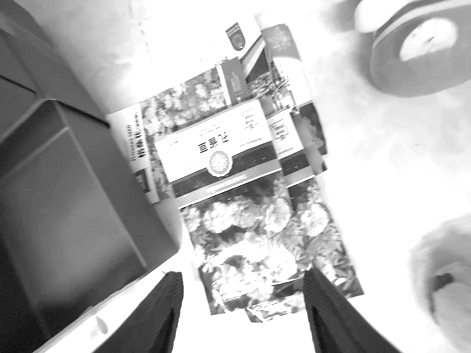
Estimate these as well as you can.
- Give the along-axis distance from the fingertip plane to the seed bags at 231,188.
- 10.0 centimeters
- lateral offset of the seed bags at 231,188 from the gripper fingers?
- Left: 0.9 centimeters
